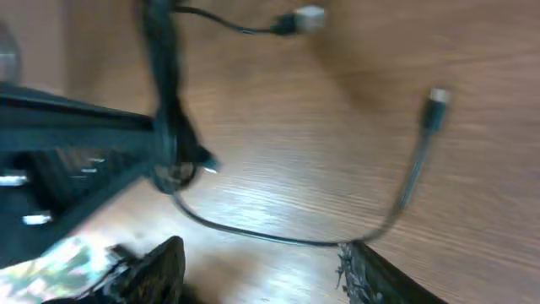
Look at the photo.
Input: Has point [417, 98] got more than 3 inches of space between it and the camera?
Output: Yes
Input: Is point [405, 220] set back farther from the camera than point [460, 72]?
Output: Yes
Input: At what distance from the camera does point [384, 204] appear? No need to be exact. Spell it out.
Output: Seven inches
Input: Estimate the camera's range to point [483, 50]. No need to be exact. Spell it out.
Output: Six inches
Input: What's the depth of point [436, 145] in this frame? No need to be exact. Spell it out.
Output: Six inches
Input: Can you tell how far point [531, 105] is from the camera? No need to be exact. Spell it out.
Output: Five inches
